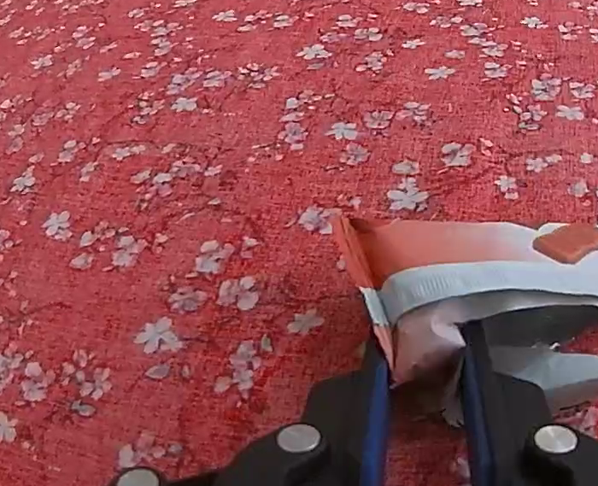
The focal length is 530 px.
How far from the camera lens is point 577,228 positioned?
132 millimetres

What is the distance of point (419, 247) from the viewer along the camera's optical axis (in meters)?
0.12

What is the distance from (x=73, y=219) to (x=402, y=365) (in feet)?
0.42

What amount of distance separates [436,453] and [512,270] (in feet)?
0.15

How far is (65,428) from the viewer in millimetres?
131

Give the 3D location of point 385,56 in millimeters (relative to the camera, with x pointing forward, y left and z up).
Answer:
(206, -34, 77)

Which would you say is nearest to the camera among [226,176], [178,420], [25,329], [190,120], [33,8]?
[178,420]

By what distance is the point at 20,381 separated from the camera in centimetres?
14.1

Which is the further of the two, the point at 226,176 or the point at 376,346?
the point at 226,176

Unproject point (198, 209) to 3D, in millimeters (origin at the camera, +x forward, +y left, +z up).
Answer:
(169, 33, 10)

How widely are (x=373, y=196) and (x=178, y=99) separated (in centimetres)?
9.7

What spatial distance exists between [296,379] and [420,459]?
0.04 m

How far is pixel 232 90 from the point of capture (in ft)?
0.67

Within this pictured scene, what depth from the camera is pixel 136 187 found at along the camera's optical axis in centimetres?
18.0

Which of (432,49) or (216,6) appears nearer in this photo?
(432,49)

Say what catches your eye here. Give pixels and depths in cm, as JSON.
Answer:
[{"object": "torn snack wrapper", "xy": [507, 278], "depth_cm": 10.7}, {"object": "flowered bedspread", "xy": [88, 137], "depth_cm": 20.1}]

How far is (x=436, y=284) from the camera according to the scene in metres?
0.10

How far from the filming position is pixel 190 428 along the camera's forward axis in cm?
12.7
